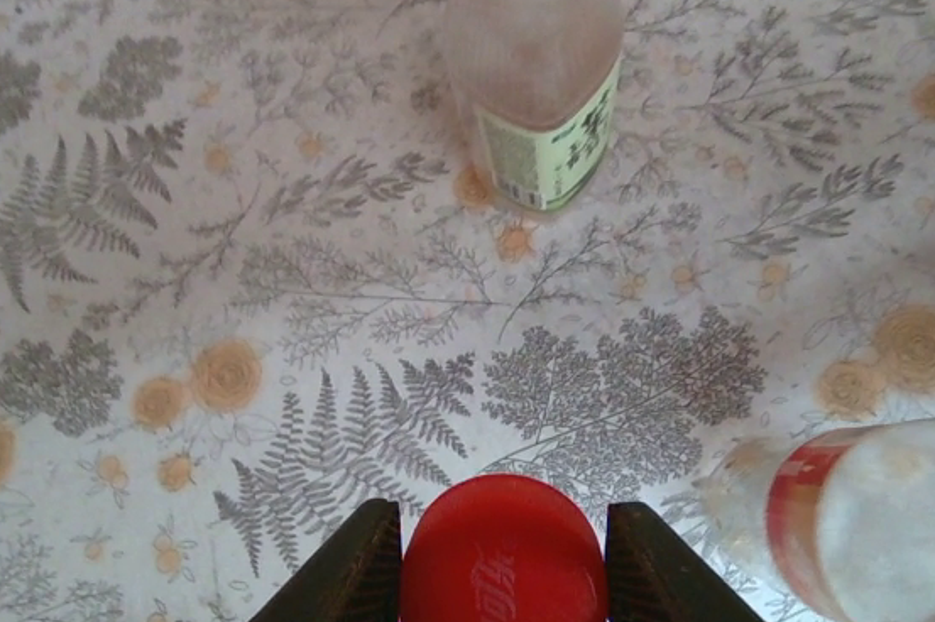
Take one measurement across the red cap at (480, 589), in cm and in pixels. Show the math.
True size ≈ 2.8 cm
Endpoints: (401, 589), (606, 589)
Size in pixels = 606 - 401 = 205 px
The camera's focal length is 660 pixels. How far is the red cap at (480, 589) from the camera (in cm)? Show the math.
Depth = focal length * true size / size in pixels = 660 * 2.8 / 205 = 9.0 cm
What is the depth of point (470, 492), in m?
0.092
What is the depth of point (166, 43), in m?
0.416
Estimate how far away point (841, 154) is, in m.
0.358
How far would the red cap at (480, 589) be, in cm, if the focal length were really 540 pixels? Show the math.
Depth = focal length * true size / size in pixels = 540 * 2.8 / 205 = 7.4 cm
